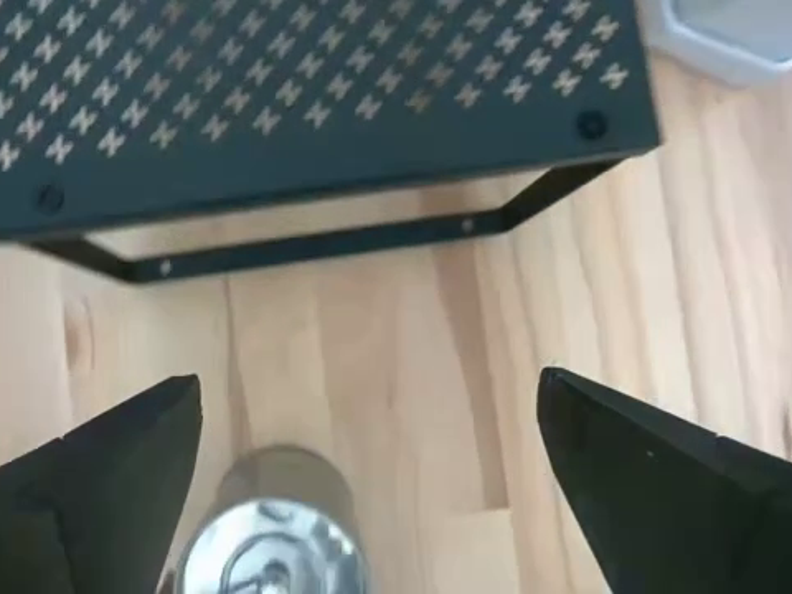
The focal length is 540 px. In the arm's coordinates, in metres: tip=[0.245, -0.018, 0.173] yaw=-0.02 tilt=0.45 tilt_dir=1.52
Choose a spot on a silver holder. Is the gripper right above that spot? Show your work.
Silver holder: at (279, 532)
Where the gripper would land: (338, 364)
Offset right in the image ≈ -0.026 m
Offset up in the image ≈ -0.061 m
Image right, in the arm's axes = (cos(yaw), sin(yaw)) = (cos(-0.02), sin(-0.02)) = (1.000, -0.020)
Image up, in the arm's axes = (-sin(yaw), cos(yaw)) = (0.020, 1.000)
Move = offset right × image right + offset up × image up = -0.026 × (1.000, -0.020) + (-0.061) × (0.020, 1.000) = (-0.027, -0.060) m
Goal = tip + move = (0.245, -0.018) + (-0.027, -0.060) = (0.218, -0.078) m
Distance to move = √((-0.027)² + (-0.060)²) = 0.066 m
Lined up (within 0.02 m)? 0.066 ≥ 0.02, so no
